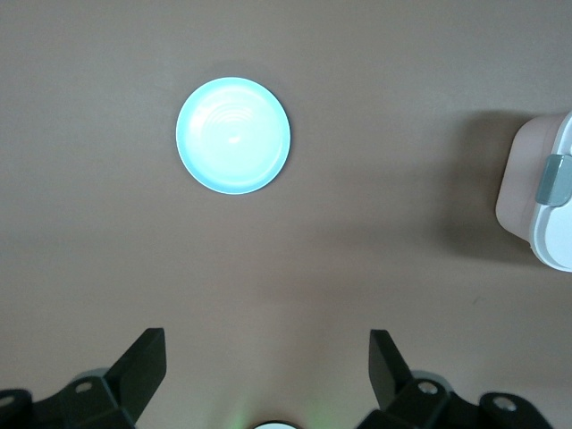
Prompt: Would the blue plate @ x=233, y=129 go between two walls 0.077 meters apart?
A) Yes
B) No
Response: B) No

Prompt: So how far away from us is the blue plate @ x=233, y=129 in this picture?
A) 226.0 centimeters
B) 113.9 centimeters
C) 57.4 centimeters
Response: C) 57.4 centimeters

